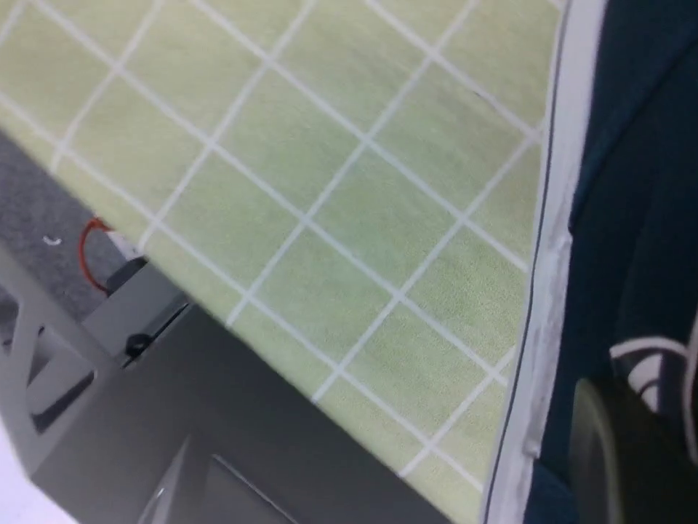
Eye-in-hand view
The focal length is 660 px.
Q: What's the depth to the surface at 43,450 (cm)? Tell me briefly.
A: About 41.3 cm.
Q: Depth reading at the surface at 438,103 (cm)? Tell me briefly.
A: Estimated at 24.9 cm.
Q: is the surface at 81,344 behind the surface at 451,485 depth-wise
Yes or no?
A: Yes
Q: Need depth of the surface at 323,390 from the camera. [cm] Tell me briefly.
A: Depth: 27.3 cm.
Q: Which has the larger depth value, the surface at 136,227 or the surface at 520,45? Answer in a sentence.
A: The surface at 136,227 is the farther one.
